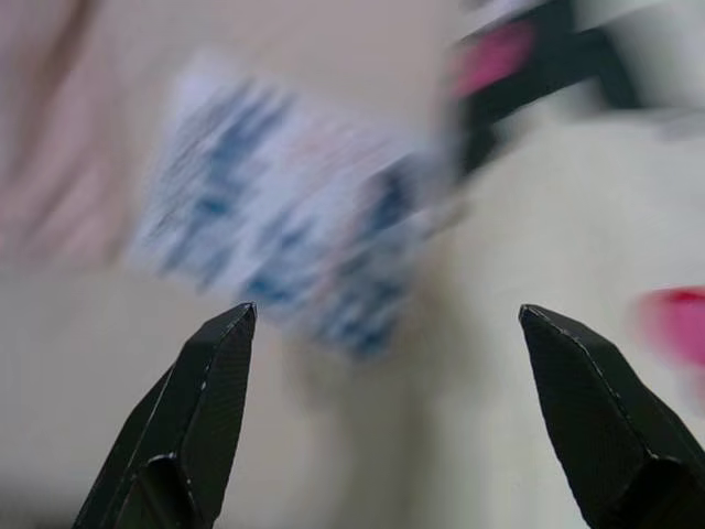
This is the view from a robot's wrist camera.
Along the viewing direction, how far away is point (39, 243)? Measure in centimetres. A rough figure will do. Tell me briefly.
Answer:
Somewhere near 32cm.
How far is point (137, 182) located from point (58, 153)? Measure in centimetres. A rough figure will do. Tell me briefly.
Answer:
Approximately 6cm.
Need the closer of point (137, 182) and point (248, 342) to the camera. Answer in a sentence.
Answer:
Point (248, 342) sits closer.
Is the camera more than 50cm away from point (543, 108)? (Y/N)
Answer:
N
Estimate depth: point (58, 153). Measure in centimetres. A rough figure will do. Tell me briefly.
Answer:
Looks like 34cm.
distance point (248, 342) and point (366, 260)
Measure in centimetres. A rough figure will do. Answer in a sentence.
Answer:
That's roughly 22cm.
Let me know the depth of point (366, 260). Measure in centimetres. A rough figure will do. Tell me briefly.
Answer:
32cm or so.
